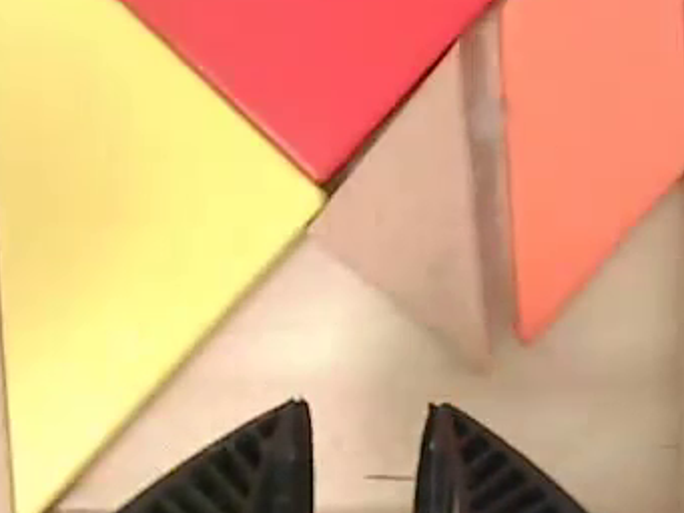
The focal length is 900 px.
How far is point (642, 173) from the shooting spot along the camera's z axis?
5.17 inches

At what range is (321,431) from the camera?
5.62 inches

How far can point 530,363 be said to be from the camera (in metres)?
0.14

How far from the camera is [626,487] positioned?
13.8 centimetres

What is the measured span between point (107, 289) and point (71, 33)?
0.127 feet

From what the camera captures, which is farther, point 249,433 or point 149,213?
point 149,213

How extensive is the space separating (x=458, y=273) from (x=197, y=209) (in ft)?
0.13

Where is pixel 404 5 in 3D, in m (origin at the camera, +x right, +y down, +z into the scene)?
(0.009, -0.036, 0.132)

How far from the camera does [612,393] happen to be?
13.8cm

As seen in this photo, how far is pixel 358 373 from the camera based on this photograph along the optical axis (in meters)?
0.14

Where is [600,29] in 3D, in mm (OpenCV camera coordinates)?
(37, -33, 130)

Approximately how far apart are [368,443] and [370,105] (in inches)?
2.07

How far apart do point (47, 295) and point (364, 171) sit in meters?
0.05

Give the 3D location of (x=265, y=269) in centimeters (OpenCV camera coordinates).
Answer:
(-1.2, 0.2, 13.8)

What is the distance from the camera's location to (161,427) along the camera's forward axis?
0.14m

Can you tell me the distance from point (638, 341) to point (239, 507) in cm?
6.9

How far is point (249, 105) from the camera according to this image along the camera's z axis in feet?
0.45

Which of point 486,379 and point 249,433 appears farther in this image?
point 486,379

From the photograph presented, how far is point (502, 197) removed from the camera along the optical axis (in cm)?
13.5
